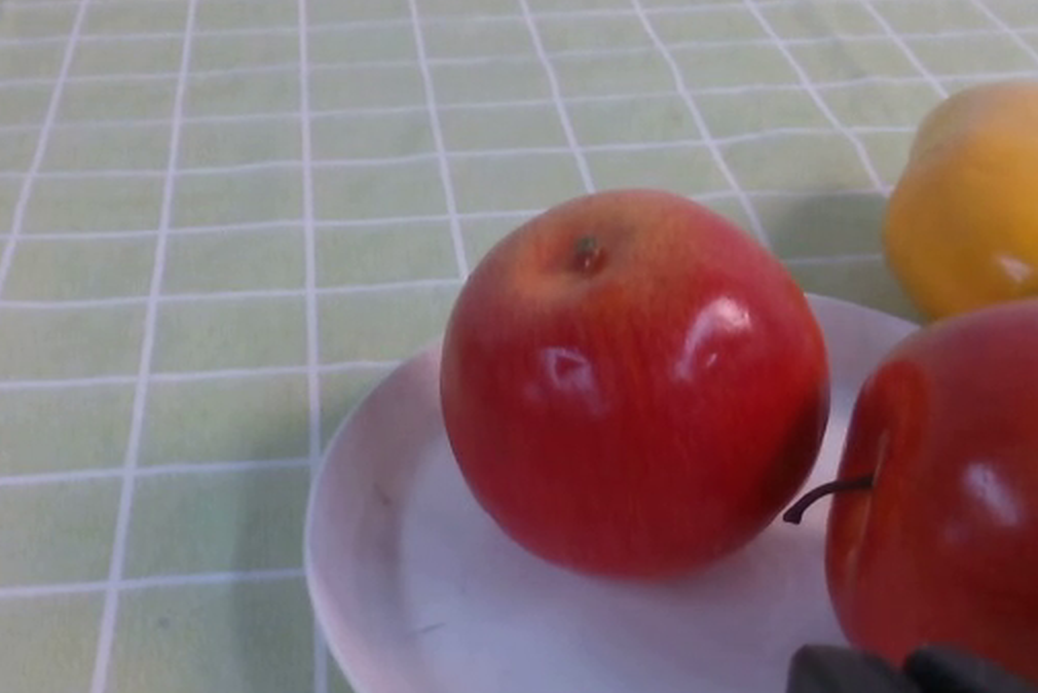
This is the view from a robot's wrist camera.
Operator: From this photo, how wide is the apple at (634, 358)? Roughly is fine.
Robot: Around 0.08 m
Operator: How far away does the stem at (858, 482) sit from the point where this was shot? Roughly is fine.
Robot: Around 0.23 m
